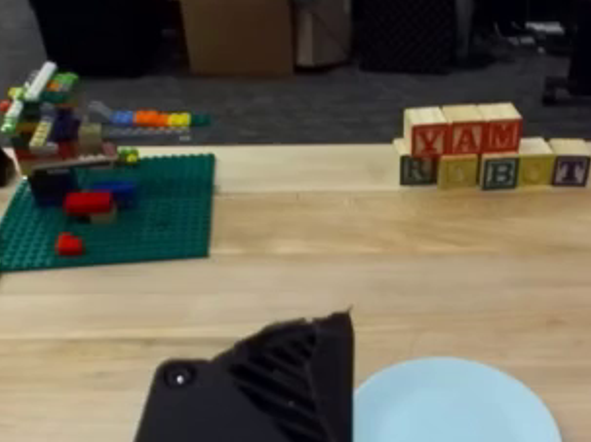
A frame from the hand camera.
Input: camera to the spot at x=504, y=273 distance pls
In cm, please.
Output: 48.6
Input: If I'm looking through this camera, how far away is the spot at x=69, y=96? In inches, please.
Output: 21.4
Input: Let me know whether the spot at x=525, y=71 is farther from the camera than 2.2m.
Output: Yes
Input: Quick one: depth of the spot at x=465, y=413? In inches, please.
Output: 14.7
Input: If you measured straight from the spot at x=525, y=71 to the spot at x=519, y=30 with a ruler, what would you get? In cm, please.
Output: 41.8
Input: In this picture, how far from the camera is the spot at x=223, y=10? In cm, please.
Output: 315.3
